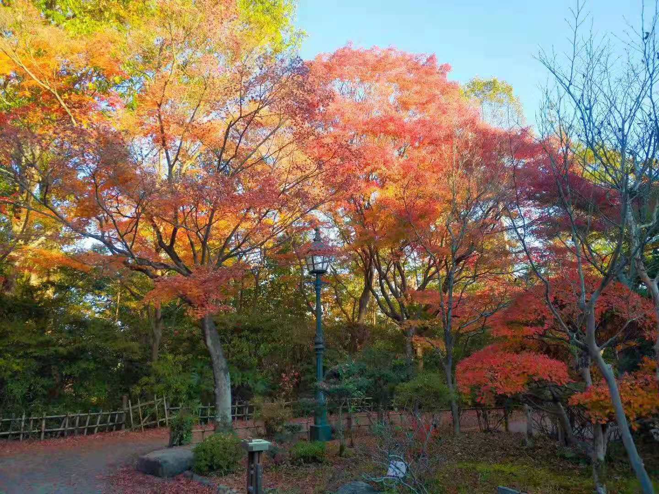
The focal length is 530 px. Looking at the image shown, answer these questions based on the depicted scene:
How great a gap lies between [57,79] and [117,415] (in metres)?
7.83

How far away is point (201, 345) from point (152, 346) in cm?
140

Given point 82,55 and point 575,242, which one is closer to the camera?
point 575,242

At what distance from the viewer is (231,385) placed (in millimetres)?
15422

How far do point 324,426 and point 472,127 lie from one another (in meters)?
7.81

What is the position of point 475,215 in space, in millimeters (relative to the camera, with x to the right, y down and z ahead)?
(3152, -676, 11438)

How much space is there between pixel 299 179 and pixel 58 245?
6711 mm

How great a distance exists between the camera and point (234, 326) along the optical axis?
15.2 m

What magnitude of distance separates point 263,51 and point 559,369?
7.98m

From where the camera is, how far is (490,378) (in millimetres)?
7633

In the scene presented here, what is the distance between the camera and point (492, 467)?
7.54 meters

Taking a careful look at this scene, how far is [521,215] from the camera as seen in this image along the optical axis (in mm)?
5707

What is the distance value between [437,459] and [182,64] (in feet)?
27.6

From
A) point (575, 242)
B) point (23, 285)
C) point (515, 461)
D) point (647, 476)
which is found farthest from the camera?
point (23, 285)

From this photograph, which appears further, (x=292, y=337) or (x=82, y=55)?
(x=292, y=337)

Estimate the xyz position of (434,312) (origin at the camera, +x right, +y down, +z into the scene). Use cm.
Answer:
(276, 172, 1400)

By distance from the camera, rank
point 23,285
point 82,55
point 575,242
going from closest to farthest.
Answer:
point 575,242, point 82,55, point 23,285

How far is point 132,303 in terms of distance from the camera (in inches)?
571

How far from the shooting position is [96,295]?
14656 millimetres

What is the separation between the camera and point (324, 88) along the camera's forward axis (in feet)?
34.0

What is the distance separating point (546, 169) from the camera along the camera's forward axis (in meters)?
10.3

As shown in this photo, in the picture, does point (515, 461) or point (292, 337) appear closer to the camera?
point (515, 461)

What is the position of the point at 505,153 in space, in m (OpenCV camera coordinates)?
(3.75, -2.01, 11.34)
